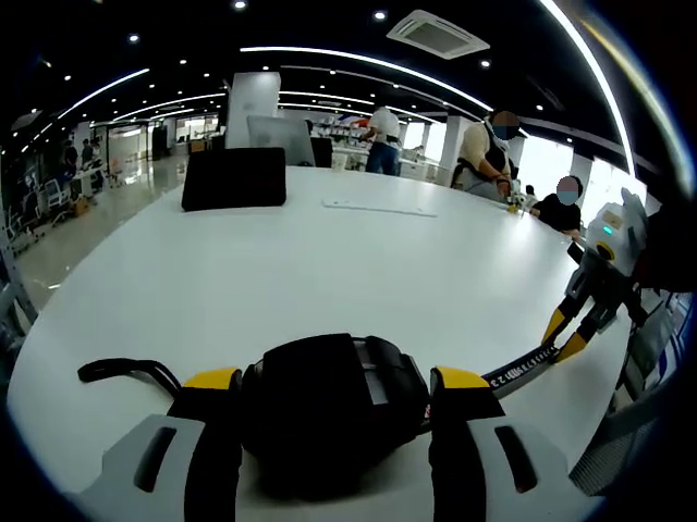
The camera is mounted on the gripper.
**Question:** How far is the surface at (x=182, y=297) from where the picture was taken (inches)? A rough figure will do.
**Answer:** The depth is 8 inches.

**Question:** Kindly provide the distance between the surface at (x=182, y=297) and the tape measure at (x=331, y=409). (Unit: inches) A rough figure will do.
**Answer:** Around 9 inches, point to point.

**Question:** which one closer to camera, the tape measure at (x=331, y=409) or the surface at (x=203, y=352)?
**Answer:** Should be the tape measure at (x=331, y=409).

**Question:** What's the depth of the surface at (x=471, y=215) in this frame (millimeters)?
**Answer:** The surface at (x=471, y=215) sits about 692 millimeters away.

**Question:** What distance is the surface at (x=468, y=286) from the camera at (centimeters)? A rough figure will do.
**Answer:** Around 30 centimeters.

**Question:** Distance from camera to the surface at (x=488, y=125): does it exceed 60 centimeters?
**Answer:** Yes

